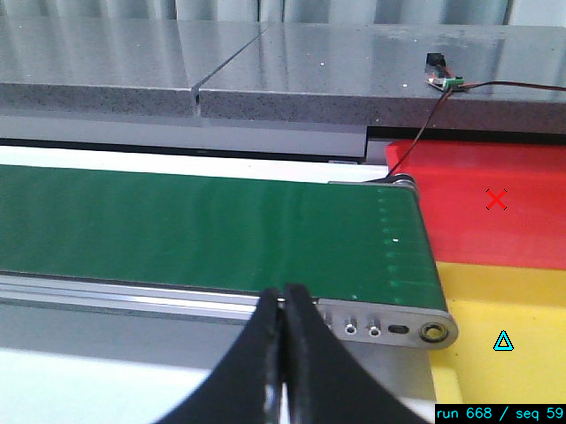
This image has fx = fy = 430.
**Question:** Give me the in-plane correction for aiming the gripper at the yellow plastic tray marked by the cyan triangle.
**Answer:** In the plane at right angles to the fingers, the tool must move to align with the yellow plastic tray marked by the cyan triangle by 15.7 centimeters right and 13.4 centimeters down.

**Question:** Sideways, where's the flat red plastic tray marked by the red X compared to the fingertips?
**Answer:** With respect to the gripper tips, the lateral displacement of the flat red plastic tray marked by the red X is 23.6 centimeters right.

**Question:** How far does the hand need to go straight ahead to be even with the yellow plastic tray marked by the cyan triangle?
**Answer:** In the gripper's forward direction, the gap from the tips to the yellow plastic tray marked by the cyan triangle measures 16.5 centimeters.

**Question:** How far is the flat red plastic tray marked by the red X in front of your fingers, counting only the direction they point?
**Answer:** In the pointing direction, the distance still to close between the jaws and the flat red plastic tray marked by the red X is 36.4 centimeters.

